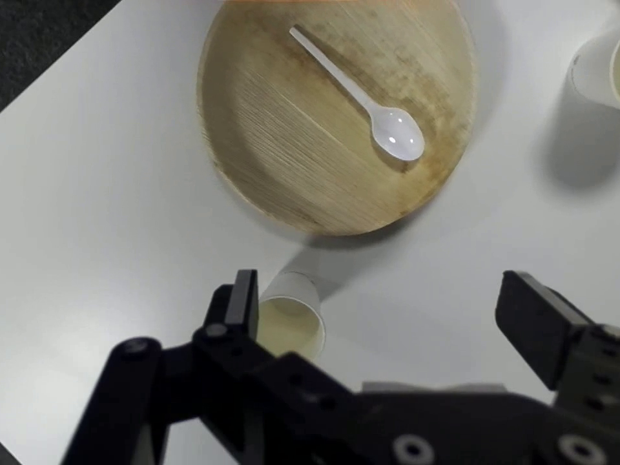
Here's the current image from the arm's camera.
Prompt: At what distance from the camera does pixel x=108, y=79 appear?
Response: 42.9 centimetres

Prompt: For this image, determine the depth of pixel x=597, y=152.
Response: 41.7 centimetres

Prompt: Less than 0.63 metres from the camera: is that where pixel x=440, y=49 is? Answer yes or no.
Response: yes

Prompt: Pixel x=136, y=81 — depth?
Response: 42.8 centimetres

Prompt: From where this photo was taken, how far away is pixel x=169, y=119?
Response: 43.6 centimetres

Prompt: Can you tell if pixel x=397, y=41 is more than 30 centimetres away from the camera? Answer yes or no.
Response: yes

